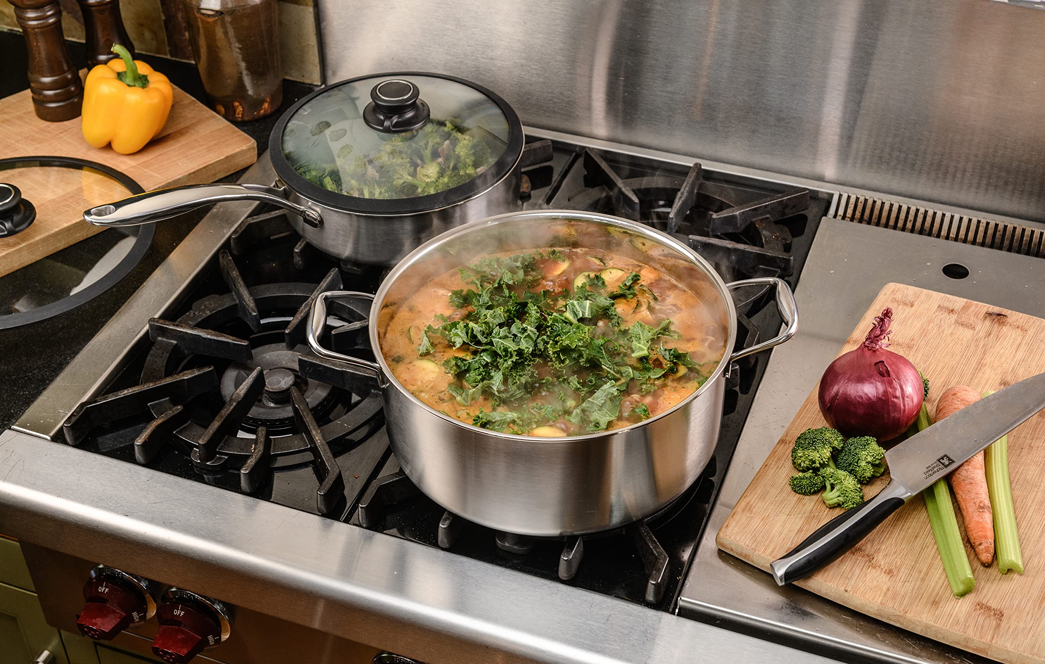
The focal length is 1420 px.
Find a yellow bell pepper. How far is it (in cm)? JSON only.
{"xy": [124, 103], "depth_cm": 139.2}
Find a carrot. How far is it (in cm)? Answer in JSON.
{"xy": [970, 481], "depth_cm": 106.9}
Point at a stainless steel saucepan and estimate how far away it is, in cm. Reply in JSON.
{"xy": [566, 461], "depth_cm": 99.2}
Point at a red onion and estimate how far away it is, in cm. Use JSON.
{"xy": [872, 388], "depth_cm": 109.6}
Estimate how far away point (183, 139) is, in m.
1.455
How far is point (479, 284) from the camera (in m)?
1.174
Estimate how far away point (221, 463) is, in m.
1.117
